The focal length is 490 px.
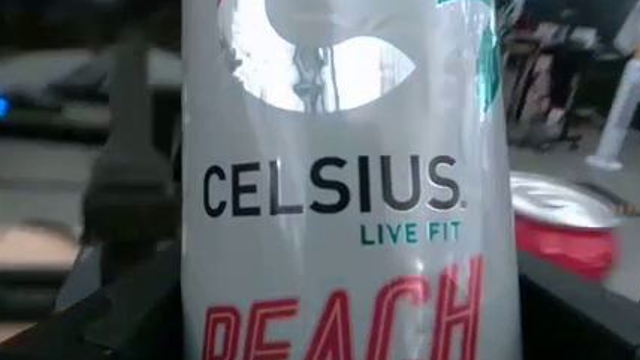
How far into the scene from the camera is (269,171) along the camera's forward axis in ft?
0.225

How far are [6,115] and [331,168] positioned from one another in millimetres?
895

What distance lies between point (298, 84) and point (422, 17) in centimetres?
2.1

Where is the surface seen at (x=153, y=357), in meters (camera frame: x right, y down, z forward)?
(-0.025, 0.026, 0.071)

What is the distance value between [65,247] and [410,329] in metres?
0.595

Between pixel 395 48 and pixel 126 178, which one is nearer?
pixel 395 48

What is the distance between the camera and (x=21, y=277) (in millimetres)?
493

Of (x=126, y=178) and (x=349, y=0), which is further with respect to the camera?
(x=126, y=178)

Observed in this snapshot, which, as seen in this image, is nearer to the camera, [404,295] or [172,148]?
[404,295]

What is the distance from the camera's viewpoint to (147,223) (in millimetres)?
460

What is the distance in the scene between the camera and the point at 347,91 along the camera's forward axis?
0.069 meters

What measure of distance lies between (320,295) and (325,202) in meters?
0.013

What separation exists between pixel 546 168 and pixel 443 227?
4134mm

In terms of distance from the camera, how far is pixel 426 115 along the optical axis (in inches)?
2.78

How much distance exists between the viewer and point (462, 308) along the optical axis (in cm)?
6.9

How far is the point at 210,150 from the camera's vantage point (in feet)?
0.240

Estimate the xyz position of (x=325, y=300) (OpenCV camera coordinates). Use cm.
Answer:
(0.1, 1.6, 6.6)

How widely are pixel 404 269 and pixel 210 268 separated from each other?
28 millimetres

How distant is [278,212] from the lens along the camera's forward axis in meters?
0.067

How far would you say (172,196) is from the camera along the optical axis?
17.80 inches

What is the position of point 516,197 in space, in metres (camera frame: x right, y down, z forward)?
(0.087, 0.008, 0.217)
